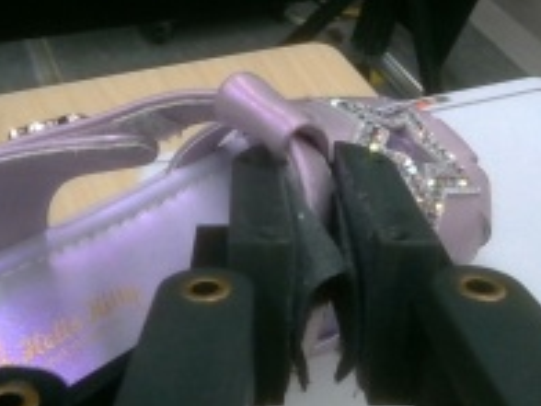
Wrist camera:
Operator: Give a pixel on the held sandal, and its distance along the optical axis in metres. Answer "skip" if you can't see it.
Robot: [81, 263], 0.15 m
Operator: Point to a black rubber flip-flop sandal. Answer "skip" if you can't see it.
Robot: skip
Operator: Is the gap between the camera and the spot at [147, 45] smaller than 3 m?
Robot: yes
